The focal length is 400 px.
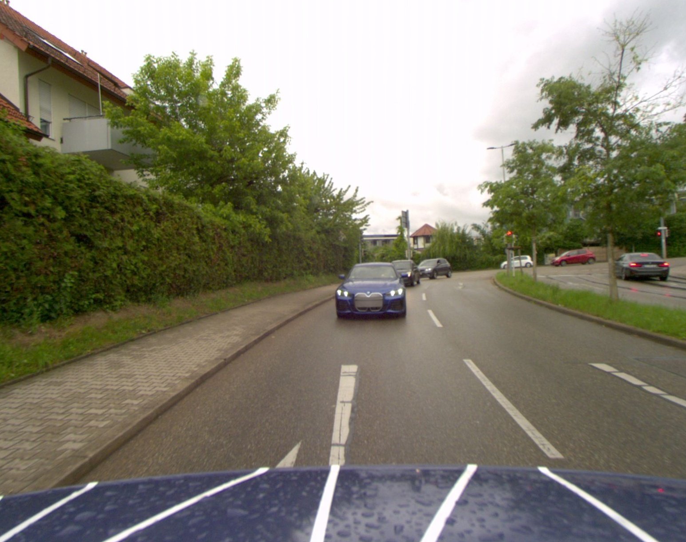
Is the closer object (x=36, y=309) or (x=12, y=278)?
(x=12, y=278)

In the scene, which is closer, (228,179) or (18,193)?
(18,193)

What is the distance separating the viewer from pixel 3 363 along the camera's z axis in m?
5.13

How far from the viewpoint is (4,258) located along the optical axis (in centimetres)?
541

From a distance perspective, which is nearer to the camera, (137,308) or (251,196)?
(137,308)

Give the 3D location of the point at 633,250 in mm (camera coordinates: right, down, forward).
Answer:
(33900, -2440, 48012)

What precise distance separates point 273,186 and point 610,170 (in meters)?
12.0

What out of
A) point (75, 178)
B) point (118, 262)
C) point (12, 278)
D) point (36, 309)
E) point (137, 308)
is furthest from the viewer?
point (137, 308)

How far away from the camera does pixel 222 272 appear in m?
13.0

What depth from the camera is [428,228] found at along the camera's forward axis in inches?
2608

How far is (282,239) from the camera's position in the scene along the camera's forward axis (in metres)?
19.9

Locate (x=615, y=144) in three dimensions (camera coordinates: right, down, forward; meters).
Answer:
(6.77, -3.17, 10.16)

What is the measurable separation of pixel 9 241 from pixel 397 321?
8055 millimetres

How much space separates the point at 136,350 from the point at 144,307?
7.18 ft

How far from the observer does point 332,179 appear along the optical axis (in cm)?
2977

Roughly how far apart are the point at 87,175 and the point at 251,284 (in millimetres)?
9634

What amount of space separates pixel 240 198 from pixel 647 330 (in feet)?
46.3

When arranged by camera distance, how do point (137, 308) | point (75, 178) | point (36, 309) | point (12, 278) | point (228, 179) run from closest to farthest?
point (12, 278) → point (36, 309) → point (75, 178) → point (137, 308) → point (228, 179)

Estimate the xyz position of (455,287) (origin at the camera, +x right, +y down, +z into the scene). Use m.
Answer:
(5.66, 0.83, 20.74)

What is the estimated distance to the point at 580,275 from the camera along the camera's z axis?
25376 millimetres

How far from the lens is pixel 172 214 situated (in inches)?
402

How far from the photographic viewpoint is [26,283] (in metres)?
5.91

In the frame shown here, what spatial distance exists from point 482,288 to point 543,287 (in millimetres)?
3724
